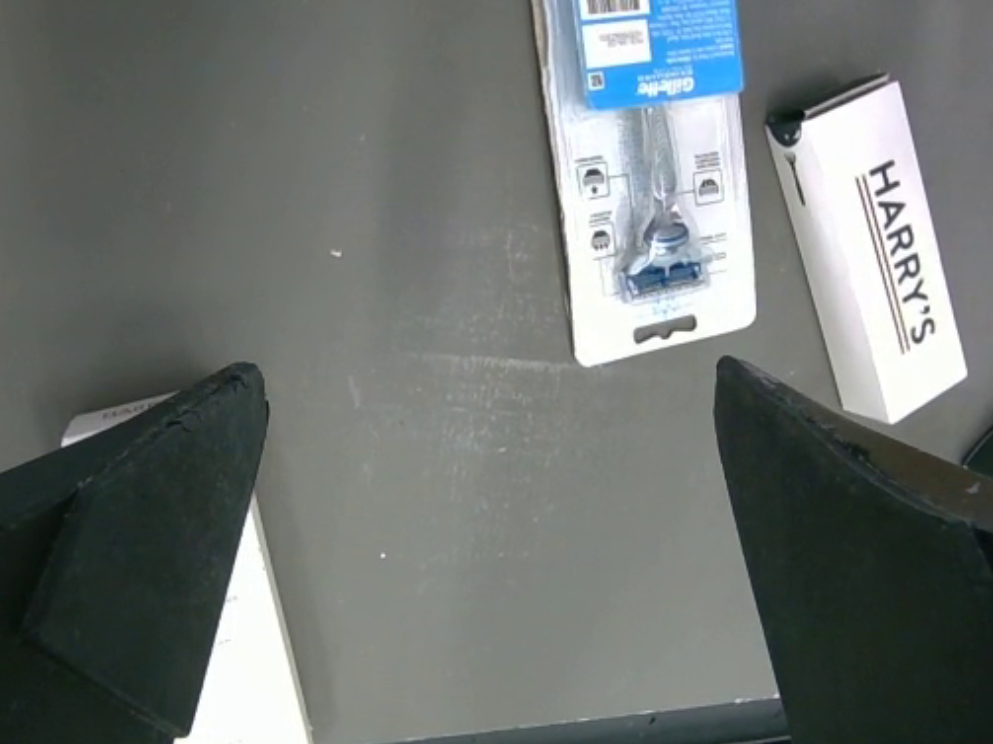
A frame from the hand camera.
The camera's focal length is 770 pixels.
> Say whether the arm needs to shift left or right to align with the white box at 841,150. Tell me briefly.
Right!
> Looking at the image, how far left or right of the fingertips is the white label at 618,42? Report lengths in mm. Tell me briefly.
56 millimeters right, approximately.
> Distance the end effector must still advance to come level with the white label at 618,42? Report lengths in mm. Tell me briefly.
Around 213 millimeters forward.
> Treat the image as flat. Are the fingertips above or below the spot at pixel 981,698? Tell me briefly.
In the image, the fingertips are above the spot at pixel 981,698.
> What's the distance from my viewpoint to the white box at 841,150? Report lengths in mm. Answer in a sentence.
The depth is 364 millimeters.
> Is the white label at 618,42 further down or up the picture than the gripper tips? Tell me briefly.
The white label at 618,42 is further up in the picture.
